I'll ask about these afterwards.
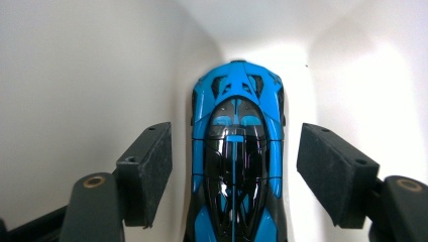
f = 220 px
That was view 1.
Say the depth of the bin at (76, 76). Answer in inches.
8.3 inches
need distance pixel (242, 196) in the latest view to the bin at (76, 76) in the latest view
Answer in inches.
7.5 inches
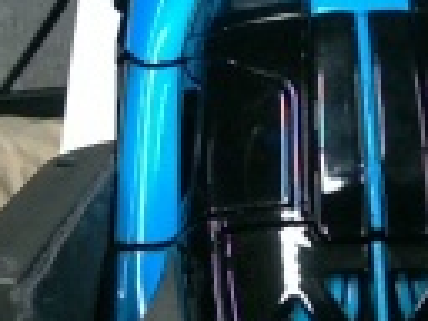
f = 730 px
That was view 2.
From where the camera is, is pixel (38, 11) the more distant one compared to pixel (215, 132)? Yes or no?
Yes
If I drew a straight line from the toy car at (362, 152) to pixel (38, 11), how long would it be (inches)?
46.7 inches
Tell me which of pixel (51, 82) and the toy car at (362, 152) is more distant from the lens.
Pixel (51, 82)
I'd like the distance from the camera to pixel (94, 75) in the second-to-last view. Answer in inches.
8.2 inches
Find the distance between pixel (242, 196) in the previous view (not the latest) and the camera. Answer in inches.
5.6 inches
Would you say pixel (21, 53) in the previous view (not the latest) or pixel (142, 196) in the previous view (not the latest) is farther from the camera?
Pixel (21, 53) in the previous view (not the latest)
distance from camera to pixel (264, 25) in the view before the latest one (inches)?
7.6 inches
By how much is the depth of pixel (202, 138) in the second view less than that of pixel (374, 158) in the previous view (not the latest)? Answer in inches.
3.1 inches
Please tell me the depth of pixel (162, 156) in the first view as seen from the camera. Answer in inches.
3.6 inches
